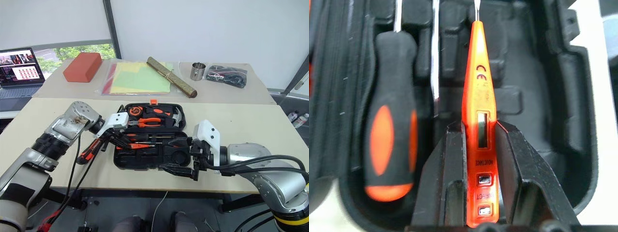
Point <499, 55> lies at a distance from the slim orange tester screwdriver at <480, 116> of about 0.045 m.
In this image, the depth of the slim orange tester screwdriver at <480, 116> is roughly 0.090 m.
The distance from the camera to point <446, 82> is 0.111 m.
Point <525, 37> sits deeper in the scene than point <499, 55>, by 0.022 m.
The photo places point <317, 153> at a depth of 0.083 m.
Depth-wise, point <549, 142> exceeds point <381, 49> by 0.024 m.
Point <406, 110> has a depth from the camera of 0.092 m.
